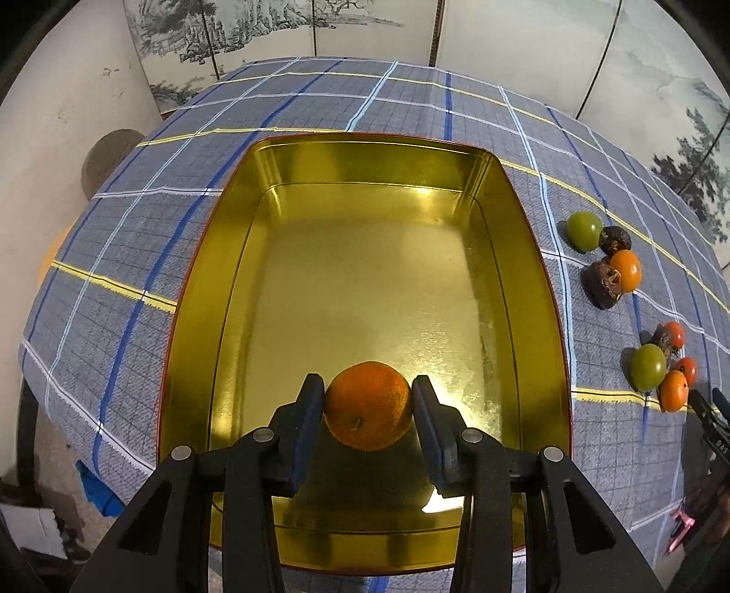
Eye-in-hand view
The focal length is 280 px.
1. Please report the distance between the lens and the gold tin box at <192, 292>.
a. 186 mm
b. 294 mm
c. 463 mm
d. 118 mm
d
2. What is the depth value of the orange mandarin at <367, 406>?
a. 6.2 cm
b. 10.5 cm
b
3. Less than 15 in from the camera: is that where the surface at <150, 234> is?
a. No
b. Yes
b
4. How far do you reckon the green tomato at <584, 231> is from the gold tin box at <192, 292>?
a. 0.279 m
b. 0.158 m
a
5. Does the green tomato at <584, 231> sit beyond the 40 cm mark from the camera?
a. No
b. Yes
a
